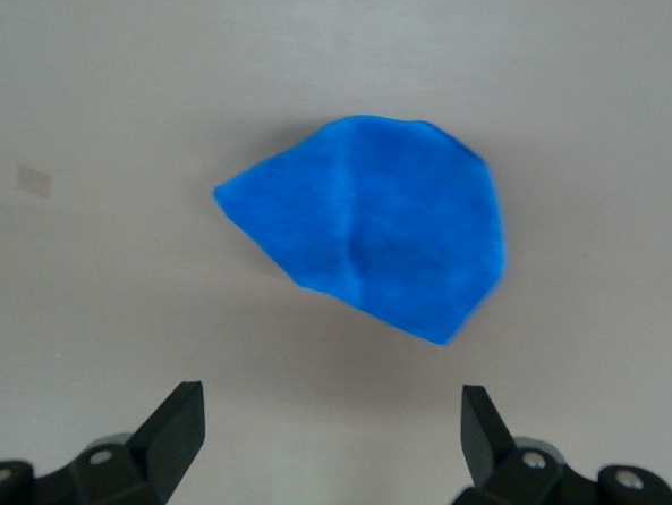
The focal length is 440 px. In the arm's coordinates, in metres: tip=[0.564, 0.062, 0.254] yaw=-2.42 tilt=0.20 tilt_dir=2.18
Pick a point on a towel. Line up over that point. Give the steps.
Towel: at (374, 228)
Spot straight below the gripper: (356, 215)
Offset right in the image ≈ 0.016 m
Offset up in the image ≈ -0.013 m
Image right, in the arm's axes = (cos(yaw), sin(yaw)) = (cos(-2.42), sin(-2.42)) = (-0.751, -0.661)
Image up, in the arm's axes = (-sin(yaw), cos(yaw)) = (0.661, -0.751)
Move = offset right × image right + offset up × image up = 0.016 × (-0.751, -0.661) + (-0.013) × (0.661, -0.751) = (-0.021, -0.001) m
New position = tip + move = (0.564, 0.062) + (-0.021, -0.001) = (0.543, 0.061) m
Length of the move = √((-0.021)² + (-0.001)²) = 0.021 m
Lined up before moving (within 0.02 m)? 0.021 ≥ 0.02, so no
